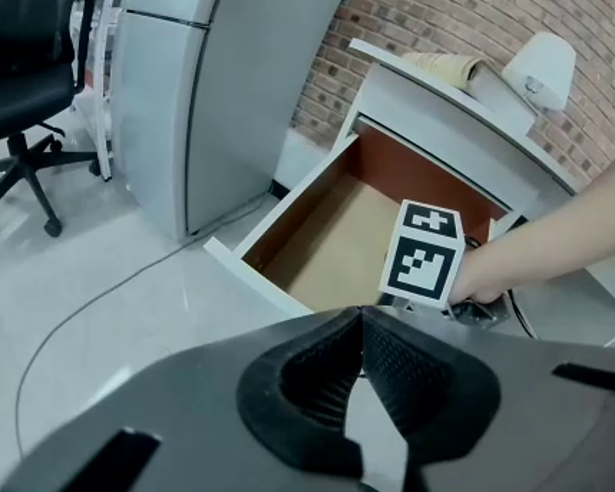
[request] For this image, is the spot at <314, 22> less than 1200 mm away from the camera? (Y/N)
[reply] Y
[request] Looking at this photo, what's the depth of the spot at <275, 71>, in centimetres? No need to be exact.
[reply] 57 cm
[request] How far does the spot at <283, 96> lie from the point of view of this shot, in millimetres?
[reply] 698 mm
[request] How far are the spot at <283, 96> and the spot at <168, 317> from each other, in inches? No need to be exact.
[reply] 33 in
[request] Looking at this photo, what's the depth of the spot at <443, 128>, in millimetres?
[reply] 235 mm
